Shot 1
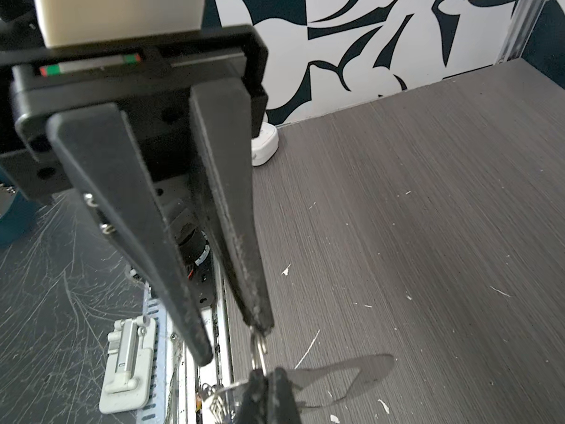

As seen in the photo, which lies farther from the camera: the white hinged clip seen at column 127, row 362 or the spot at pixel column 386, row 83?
the spot at pixel column 386, row 83
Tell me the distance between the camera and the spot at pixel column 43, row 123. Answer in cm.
9.0 centimetres
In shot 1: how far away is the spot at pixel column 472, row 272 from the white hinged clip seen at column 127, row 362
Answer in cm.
48.8 centimetres
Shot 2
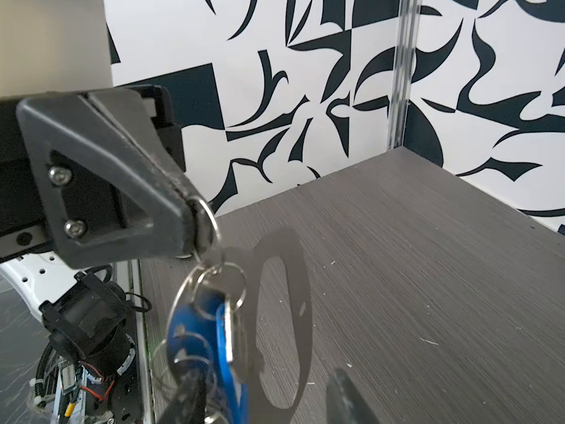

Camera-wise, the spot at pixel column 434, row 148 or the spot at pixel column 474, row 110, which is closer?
the spot at pixel column 474, row 110
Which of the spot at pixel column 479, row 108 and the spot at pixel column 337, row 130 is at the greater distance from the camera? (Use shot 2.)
the spot at pixel column 337, row 130
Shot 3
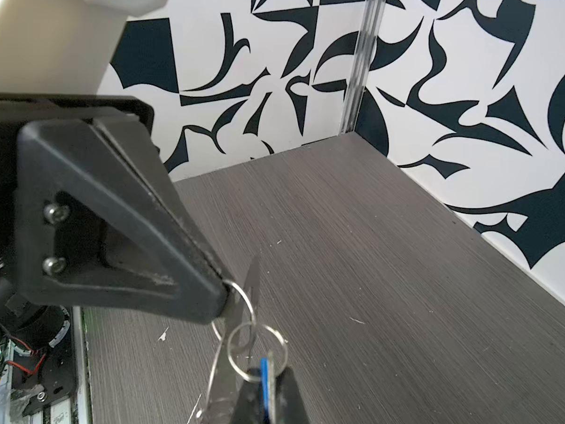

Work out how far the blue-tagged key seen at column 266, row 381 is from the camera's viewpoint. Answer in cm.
8.4 centimetres
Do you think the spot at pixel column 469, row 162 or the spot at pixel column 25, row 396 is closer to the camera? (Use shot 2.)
the spot at pixel column 25, row 396
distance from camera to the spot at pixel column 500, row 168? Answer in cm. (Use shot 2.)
67.6 centimetres
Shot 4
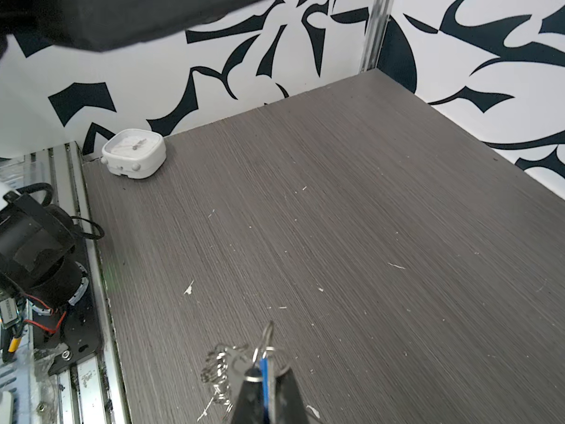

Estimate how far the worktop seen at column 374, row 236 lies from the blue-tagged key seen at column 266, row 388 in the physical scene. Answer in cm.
43.2 centimetres
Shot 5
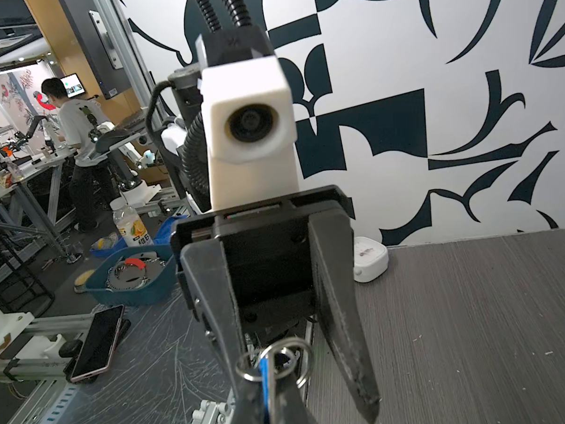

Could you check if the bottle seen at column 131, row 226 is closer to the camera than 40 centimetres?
nope
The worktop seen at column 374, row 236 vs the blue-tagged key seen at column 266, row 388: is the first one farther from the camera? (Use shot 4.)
yep
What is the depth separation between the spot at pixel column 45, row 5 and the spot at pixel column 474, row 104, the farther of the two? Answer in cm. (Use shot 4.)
58.8 centimetres
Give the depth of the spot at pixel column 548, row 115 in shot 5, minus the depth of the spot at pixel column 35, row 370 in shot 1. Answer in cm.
14.1 centimetres
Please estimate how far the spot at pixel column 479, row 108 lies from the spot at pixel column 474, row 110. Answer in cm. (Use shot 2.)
1.2 centimetres
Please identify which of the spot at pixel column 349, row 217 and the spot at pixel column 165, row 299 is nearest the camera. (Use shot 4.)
the spot at pixel column 165, row 299
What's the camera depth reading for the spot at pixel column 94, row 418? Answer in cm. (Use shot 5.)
54.9 centimetres
